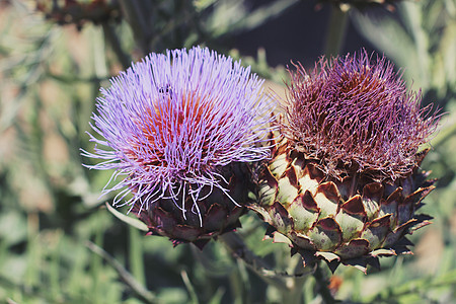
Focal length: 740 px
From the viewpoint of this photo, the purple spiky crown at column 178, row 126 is 10.2in away.
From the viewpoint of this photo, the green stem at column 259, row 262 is 10.9in away.
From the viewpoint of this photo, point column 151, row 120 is 10.2in away.
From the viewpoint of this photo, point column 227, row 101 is 10.2in away.
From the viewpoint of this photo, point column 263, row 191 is 10.2in away.
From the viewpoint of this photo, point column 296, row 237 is 9.8in away.
